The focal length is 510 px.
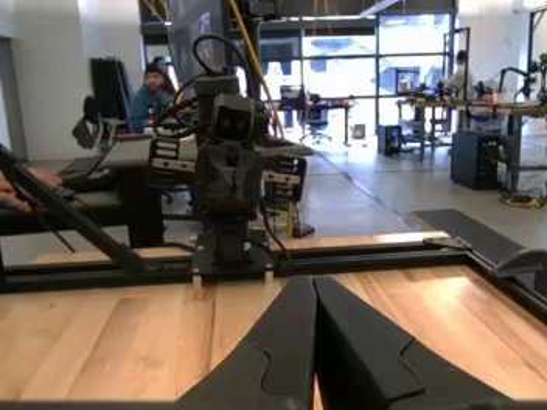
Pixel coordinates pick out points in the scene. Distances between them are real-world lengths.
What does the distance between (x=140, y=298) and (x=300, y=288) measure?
0.65 metres

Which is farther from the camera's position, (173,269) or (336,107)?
(336,107)

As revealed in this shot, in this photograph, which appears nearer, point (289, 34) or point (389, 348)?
point (389, 348)

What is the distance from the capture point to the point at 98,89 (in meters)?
5.68

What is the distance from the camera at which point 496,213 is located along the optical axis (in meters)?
4.15

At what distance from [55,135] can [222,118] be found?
19.307 ft

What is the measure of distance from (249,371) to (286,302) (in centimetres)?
2.6

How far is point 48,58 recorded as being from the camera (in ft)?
18.81

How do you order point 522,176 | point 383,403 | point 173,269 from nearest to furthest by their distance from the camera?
point 383,403 < point 173,269 < point 522,176

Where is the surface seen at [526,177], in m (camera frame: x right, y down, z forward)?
(2.448, -0.263, 4.883)

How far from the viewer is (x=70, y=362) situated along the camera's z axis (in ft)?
1.78

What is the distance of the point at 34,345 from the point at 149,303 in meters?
0.15

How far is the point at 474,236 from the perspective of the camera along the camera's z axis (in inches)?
141.03

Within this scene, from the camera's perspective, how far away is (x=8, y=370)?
0.53 metres

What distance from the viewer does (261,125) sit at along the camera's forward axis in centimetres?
59.9

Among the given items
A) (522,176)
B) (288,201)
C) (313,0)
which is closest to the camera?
(288,201)

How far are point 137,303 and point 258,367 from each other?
0.66 meters

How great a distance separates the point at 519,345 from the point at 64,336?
0.52m

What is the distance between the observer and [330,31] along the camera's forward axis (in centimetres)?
578.1

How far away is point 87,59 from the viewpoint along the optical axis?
5763 mm

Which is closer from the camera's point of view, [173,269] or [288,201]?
[288,201]

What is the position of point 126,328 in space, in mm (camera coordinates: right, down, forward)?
(-181, 152, 616)

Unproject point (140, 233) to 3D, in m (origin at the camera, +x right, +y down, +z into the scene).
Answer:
(-0.286, 0.062, 1.080)
